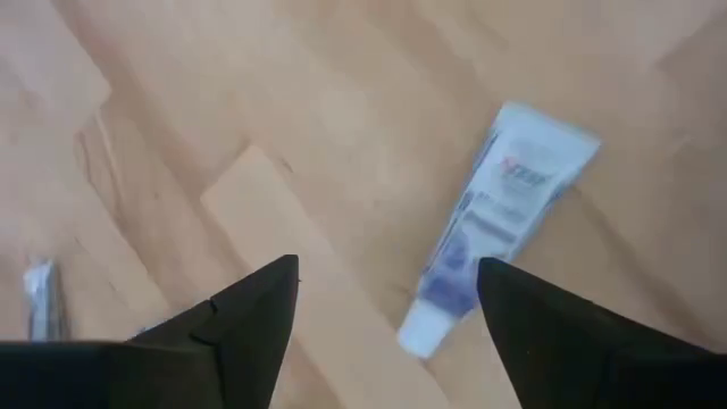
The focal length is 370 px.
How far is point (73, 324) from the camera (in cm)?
21.0
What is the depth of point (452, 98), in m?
0.149
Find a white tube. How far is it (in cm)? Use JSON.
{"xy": [489, 223], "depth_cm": 13.3}
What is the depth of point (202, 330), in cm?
6.3
